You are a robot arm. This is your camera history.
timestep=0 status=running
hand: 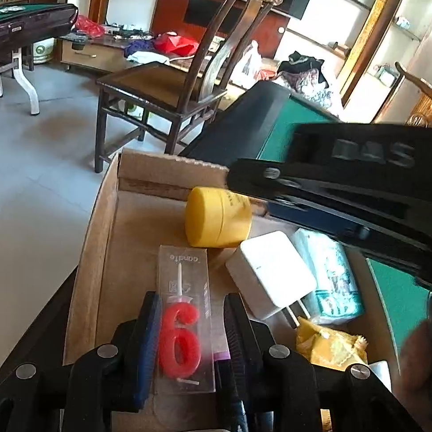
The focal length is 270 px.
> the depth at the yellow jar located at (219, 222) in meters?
0.162
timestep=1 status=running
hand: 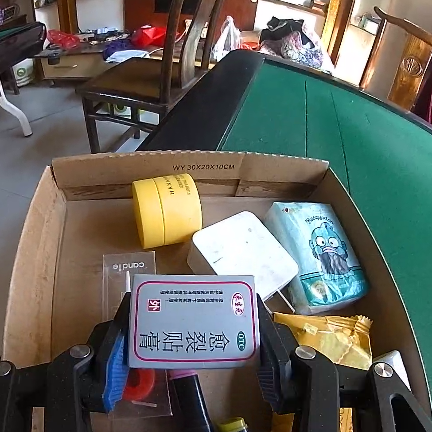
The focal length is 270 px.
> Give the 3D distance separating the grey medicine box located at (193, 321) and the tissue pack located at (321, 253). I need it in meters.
0.103
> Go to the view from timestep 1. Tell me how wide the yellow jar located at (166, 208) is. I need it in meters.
0.036
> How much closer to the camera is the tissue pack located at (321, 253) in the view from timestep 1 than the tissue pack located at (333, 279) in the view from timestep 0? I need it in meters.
0.028
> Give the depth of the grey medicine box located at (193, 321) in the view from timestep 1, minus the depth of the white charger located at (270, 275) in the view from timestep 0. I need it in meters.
-0.072
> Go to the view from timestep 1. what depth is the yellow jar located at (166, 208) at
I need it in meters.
0.139
